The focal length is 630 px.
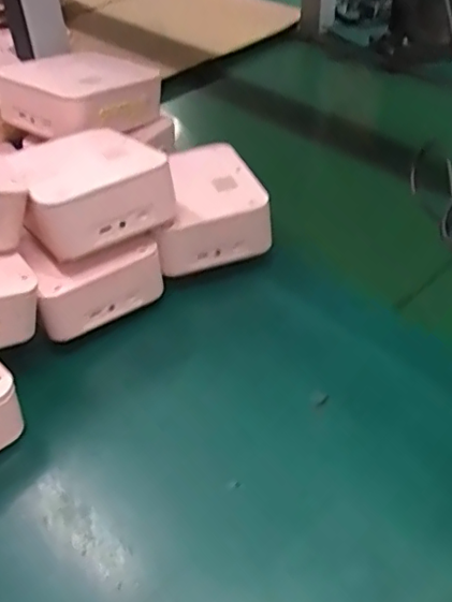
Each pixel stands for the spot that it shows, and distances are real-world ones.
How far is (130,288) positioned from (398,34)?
0.560 meters

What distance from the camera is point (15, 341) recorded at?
1.413 ft

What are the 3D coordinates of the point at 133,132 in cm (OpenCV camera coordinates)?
(-8.6, -15.8, 59.1)

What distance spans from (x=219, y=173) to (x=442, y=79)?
45.3 centimetres

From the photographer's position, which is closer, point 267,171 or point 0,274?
point 0,274

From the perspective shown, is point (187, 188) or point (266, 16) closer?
point (187, 188)

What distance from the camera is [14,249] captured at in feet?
1.452

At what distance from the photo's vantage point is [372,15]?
0.911 meters

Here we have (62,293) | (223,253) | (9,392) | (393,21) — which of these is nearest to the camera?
(9,392)

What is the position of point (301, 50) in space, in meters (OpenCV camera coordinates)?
(0.112, -0.372, 0.922)

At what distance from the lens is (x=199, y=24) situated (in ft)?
3.380

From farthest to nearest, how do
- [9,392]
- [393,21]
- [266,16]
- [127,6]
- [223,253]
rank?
1. [266,16]
2. [127,6]
3. [393,21]
4. [223,253]
5. [9,392]

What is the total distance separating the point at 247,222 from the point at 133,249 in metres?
0.094

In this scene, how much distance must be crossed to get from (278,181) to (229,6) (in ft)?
1.025

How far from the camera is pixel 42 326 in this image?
457mm

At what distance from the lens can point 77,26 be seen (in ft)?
3.056

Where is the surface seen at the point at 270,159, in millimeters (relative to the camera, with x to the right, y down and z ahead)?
(72, -229, 1010)

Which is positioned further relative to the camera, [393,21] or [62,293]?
[393,21]

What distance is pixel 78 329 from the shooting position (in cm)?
46.8

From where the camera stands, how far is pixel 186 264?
0.498 meters

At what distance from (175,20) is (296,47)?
0.717 ft

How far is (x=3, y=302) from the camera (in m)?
0.406

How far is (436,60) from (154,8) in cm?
45.2
